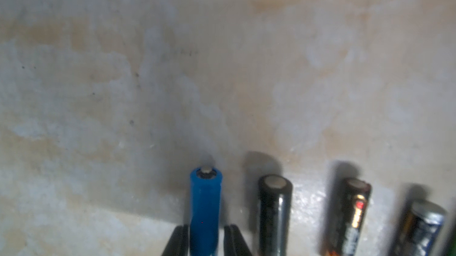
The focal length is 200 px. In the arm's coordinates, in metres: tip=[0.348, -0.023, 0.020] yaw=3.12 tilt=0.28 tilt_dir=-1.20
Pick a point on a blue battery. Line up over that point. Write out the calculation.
Blue battery: at (206, 201)
Going straight down, the gripper lands at: (211, 234)
Offset right in the picture ≈ -0.001 m
Offset up in the picture ≈ 0.020 m
Picture right, in the arm's axes = (cos(yaw), sin(yaw)) = (cos(3.12), sin(3.12)) = (-1.000, 0.022)
Picture up, in the arm's axes = (-sin(yaw), cos(yaw)) = (-0.022, -1.000)
Move = offset right × picture right + offset up × picture up = -0.001 × (-1.000, 0.022) + 0.020 × (-0.022, -1.000) = (0.001, -0.020) m
New position = tip + move = (0.348, -0.023) + (0.001, -0.020) = (0.349, -0.043) m
Distance to move = √(0.001² + (-0.020)²) = 0.02002 m
Lined up to begin with (within 0.02 m)? 0.02002 ≥ 0.02, so no
